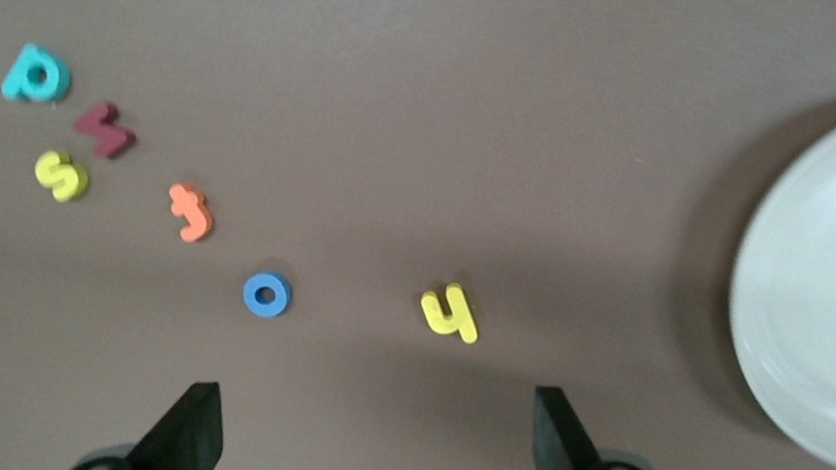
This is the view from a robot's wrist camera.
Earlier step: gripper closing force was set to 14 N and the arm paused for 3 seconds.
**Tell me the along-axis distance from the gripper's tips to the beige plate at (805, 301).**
Approx. 4.5 in

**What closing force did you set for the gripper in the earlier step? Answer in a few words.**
14 N

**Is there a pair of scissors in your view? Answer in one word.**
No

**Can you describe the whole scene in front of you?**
I'm looking at a plain grey-brown surface with several colourful letter-shaped pieces scattered across the left and middle. Part of a round white dish shows at the right edge, and the two dark tips of my gripper come in from the bottom.

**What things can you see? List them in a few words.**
Colourful letters, white round dish, gripper fingers

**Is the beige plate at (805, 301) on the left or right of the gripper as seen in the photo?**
Right

